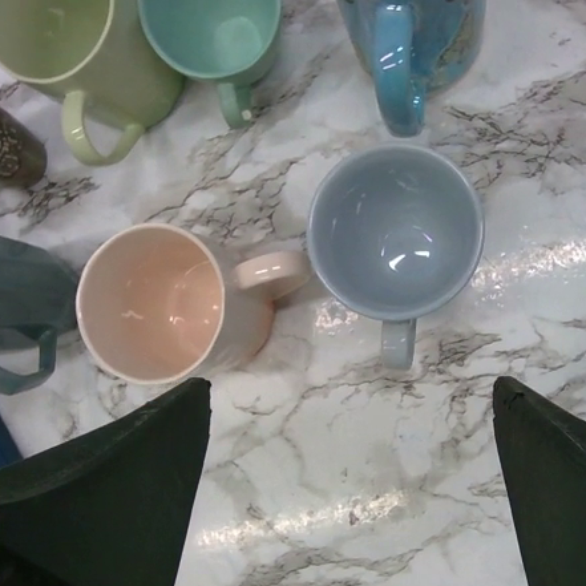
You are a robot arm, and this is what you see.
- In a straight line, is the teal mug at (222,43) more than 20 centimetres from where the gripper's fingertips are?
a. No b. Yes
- b.
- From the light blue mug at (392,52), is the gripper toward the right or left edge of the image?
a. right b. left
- b.
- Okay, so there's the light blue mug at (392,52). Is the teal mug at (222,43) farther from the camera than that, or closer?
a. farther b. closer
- a.
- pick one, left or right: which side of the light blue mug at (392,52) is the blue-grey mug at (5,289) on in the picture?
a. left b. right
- a.
